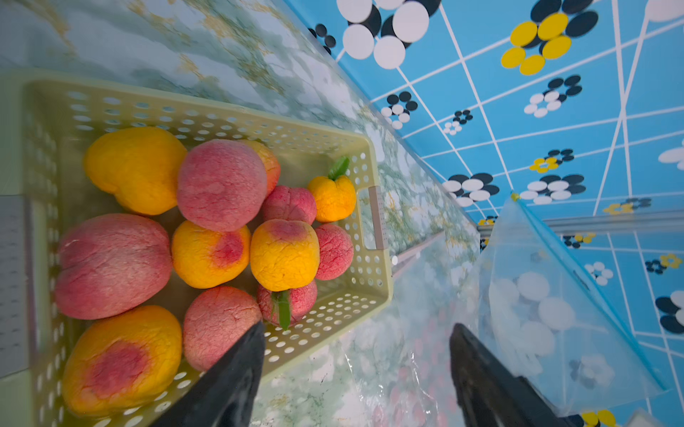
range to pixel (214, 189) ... 0.183 m
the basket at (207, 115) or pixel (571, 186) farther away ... pixel (571, 186)
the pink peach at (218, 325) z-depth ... 0.205 m
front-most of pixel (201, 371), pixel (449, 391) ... pixel (201, 371)
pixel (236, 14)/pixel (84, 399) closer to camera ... pixel (84, 399)
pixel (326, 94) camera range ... 0.410 m
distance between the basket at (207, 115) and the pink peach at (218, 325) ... 0.169 m
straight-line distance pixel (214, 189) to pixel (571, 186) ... 0.777 m
